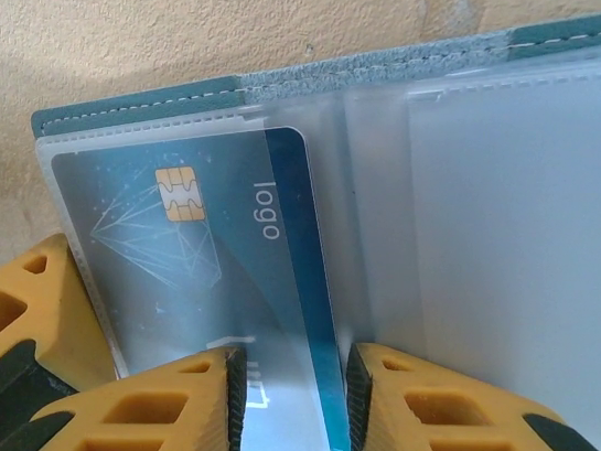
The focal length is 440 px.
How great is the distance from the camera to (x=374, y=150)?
0.069 meters

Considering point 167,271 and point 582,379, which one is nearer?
point 582,379

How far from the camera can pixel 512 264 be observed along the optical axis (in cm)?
7.0

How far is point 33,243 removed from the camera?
123 millimetres

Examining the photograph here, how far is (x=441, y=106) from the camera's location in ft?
0.211

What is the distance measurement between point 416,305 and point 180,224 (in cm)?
4.8

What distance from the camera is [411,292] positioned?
0.079m

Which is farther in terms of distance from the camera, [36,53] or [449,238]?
[36,53]

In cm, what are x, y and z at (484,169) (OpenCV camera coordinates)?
(2.8, -0.8, 6.5)

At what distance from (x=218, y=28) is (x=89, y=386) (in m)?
0.076

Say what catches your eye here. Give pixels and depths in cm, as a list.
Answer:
- chip card (210, 276): 9.1 cm

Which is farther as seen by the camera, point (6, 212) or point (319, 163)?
point (6, 212)

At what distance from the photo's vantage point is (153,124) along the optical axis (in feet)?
0.268

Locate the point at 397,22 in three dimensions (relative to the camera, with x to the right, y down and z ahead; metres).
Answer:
(0.015, -0.032, 0.068)

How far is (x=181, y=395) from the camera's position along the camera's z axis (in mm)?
72

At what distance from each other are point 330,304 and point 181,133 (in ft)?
0.141

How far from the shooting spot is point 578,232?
6.3 cm
